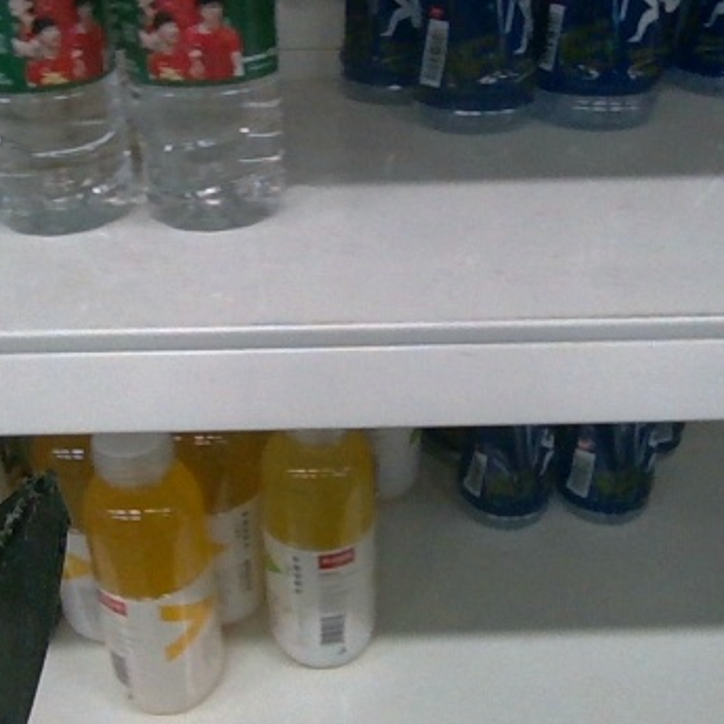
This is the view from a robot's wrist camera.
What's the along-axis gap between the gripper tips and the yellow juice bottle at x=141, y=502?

24 cm

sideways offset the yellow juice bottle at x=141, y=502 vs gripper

10 cm left

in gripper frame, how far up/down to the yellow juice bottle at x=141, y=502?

22 cm down

